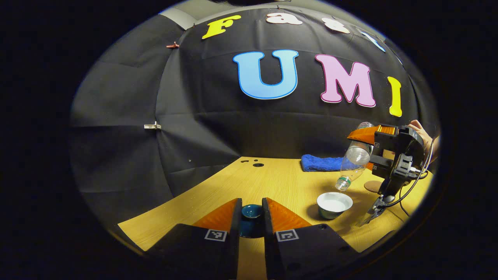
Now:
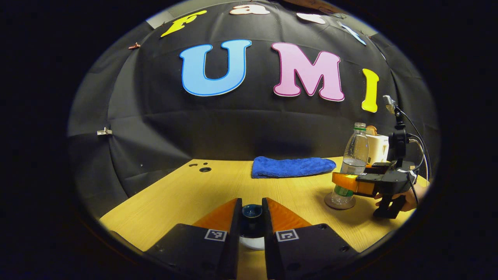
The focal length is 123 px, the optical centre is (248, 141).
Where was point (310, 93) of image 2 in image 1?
[349, 100]
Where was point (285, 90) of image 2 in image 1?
[330, 97]
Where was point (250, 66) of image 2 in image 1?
[299, 75]
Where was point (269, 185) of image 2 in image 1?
[318, 177]
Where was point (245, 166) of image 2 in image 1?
[294, 163]
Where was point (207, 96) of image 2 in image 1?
[265, 99]
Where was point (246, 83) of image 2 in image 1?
[297, 90]
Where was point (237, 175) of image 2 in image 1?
[289, 169]
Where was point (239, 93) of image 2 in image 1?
[292, 98]
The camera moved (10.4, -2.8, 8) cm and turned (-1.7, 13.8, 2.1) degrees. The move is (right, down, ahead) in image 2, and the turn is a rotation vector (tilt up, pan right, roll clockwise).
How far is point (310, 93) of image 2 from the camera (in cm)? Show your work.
Match in image 1: (349, 100)
Lens distortion: too large to triangulate
Depth ~ 41.5 cm
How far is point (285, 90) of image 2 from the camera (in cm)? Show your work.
Match in image 1: (330, 97)
Lens distortion: too large to triangulate
Depth ~ 42.6 cm
